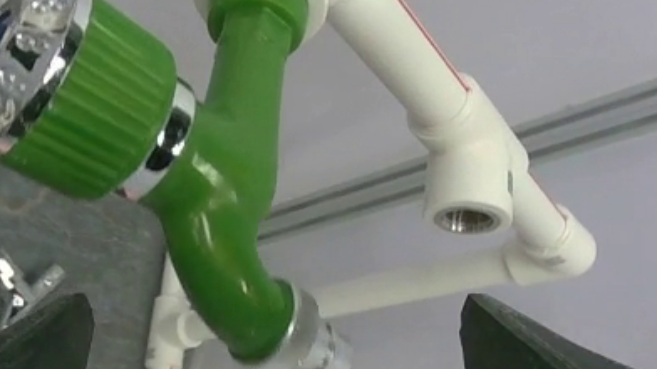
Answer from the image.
lateral correction for the tee-seated green faucet at (x=74, y=96)	Left
